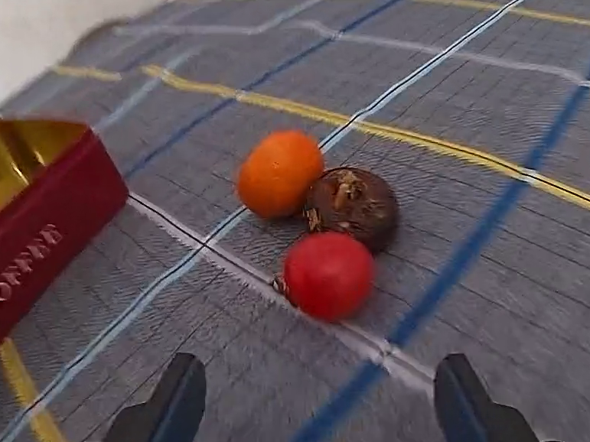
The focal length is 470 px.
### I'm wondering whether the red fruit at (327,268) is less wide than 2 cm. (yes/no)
No.

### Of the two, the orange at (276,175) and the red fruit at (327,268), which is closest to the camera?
The red fruit.

